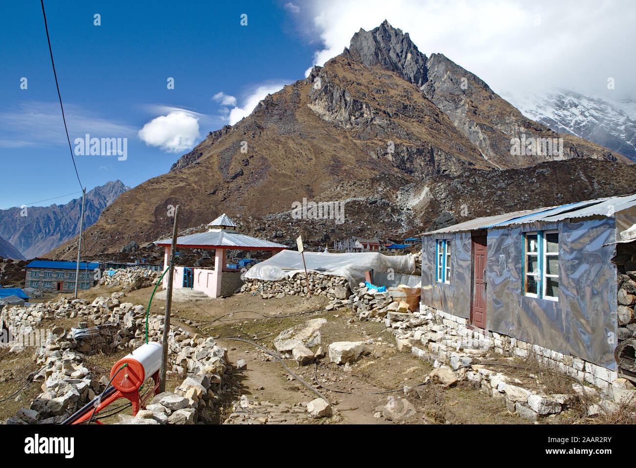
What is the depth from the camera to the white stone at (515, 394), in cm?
497.7
